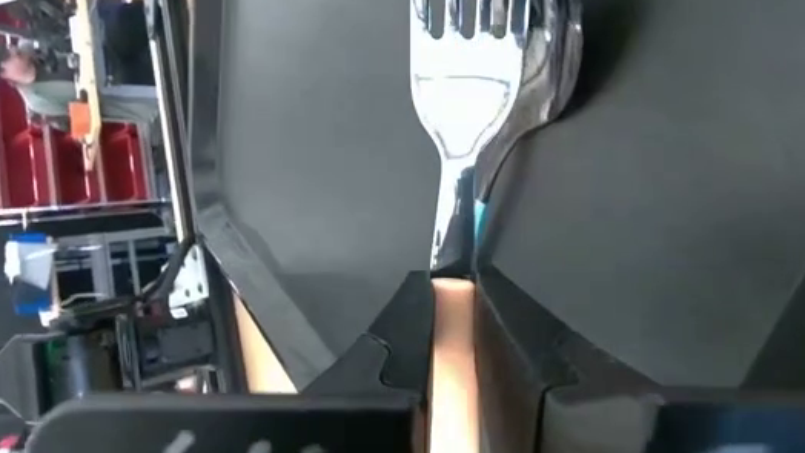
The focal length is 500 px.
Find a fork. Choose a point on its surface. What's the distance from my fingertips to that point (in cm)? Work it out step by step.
Where the fingertips would meet: pixel (441, 290), depth ≈ 10.9 cm
Fork: pixel (466, 69), depth ≈ 10.1 cm
Ahead = object depth − fingertip depth = 10.1 − 10.9 = -0.8 cm
Right of the fingertips ≈ 0.4 cm
Down from the fingertips ≈ -4.6 cm
Straight-line distance = √(ahead² + right² + down²) = √((-0.8)² + 0.4² + (-4.6)²) = 4.7 cm
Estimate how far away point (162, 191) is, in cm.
323.3
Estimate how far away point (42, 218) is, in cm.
295.8
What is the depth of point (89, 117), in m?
2.06
